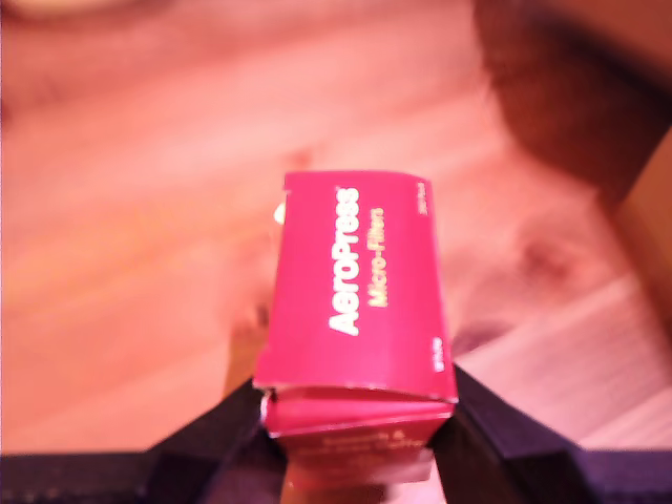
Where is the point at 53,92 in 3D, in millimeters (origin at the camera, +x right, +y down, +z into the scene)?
(-173, -99, 288)

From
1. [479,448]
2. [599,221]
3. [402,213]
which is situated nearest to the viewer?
[479,448]

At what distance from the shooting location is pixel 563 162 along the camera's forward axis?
0.257 meters

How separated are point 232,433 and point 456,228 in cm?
17.2

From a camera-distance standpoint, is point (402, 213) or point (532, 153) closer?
point (402, 213)

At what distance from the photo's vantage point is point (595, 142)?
266 millimetres

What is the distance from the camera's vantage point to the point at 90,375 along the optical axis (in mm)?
188

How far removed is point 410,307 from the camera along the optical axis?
0.096m

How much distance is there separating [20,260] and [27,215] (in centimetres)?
2.7

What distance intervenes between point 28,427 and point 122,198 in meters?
0.113

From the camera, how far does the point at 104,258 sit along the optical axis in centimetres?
21.9

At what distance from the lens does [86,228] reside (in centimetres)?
22.9

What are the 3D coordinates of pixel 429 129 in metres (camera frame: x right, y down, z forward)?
(0.052, -0.072, 0.271)

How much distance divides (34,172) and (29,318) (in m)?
0.090

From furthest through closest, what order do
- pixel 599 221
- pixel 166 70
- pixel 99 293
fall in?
pixel 166 70 → pixel 599 221 → pixel 99 293

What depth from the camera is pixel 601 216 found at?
9.27 inches

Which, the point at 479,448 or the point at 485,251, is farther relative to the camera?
the point at 485,251

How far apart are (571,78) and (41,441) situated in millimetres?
337

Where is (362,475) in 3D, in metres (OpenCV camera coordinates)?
(0.006, 0.054, 0.117)

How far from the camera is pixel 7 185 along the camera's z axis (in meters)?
0.245

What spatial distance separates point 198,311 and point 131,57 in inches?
7.85

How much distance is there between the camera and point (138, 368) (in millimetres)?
190
